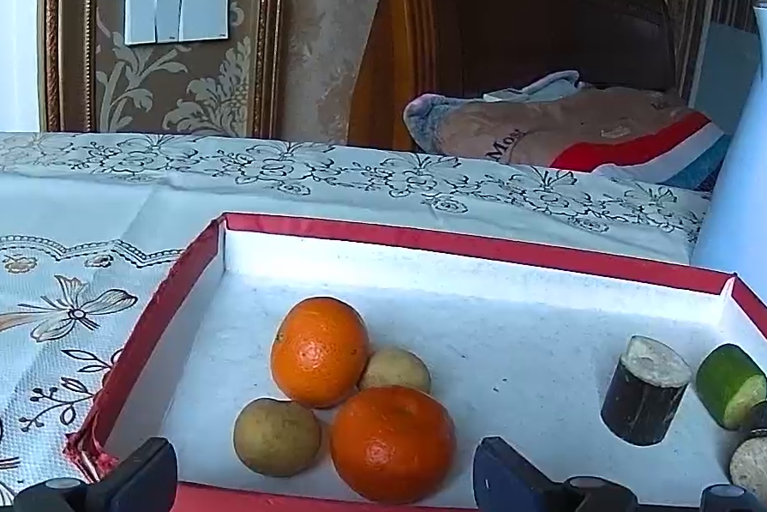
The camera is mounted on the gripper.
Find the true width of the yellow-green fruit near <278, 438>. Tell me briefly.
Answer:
About 31 millimeters.
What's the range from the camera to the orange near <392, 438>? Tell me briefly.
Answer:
206 millimeters, roughly.
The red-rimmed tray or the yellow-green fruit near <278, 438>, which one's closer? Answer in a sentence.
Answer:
The closer one is the yellow-green fruit.
